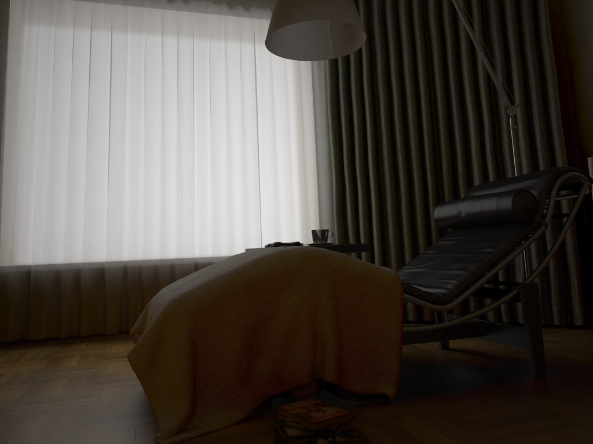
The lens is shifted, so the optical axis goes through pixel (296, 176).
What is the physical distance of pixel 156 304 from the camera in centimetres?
180

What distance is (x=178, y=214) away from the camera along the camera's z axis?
132 inches

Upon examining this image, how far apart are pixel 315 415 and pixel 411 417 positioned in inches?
14.1

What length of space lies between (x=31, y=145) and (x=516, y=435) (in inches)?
119

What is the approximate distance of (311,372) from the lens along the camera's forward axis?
5.15ft

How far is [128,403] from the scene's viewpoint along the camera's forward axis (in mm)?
1766

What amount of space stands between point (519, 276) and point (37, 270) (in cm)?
288

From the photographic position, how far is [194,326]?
1.53m

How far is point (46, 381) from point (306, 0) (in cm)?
192

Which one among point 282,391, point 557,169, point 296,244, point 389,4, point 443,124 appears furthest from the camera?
point 389,4

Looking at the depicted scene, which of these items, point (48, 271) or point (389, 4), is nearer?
point (48, 271)

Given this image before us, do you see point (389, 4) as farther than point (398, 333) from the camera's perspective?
Yes

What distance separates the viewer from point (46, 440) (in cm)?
143

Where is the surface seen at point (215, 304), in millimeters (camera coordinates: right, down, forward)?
(-248, 392, 1560)

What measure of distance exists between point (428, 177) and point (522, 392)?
1.81 metres

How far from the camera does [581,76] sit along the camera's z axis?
3130 millimetres

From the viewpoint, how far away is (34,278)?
3065 mm

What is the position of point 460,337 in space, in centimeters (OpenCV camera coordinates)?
(69, 68, 215)

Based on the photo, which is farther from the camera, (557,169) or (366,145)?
(366,145)

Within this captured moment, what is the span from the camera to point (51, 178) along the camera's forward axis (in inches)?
124

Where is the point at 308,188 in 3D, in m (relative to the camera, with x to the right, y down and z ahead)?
(0.09, 0.09, 3.69)

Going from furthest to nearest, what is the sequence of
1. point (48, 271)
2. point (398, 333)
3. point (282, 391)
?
point (48, 271) > point (398, 333) > point (282, 391)

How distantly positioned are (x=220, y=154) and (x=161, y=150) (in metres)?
0.40
